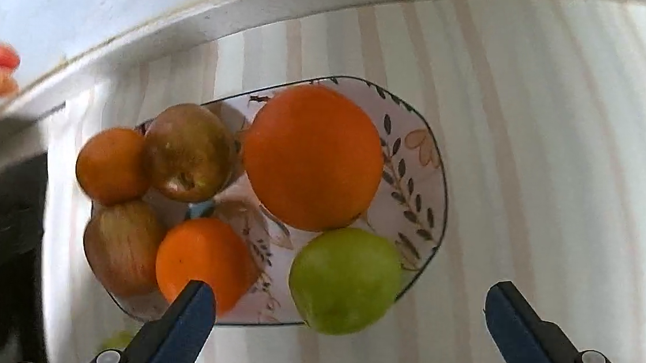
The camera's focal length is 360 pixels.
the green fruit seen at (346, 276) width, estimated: 6 centimetres
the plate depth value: 22 centimetres
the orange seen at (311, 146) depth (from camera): 17 centimetres
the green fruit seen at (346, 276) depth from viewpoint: 16 centimetres
